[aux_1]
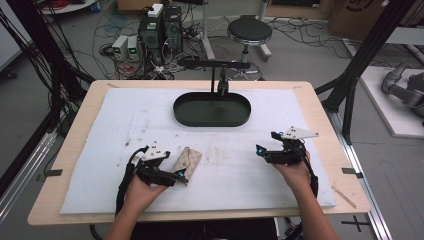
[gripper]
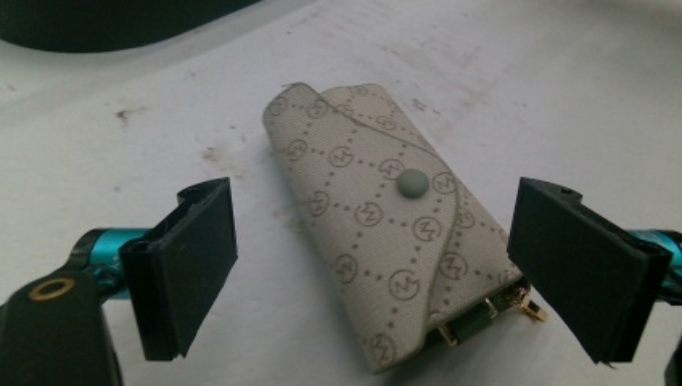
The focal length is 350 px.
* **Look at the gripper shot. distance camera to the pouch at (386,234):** 4.2 inches
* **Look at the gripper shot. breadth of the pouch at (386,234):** 2.1 inches
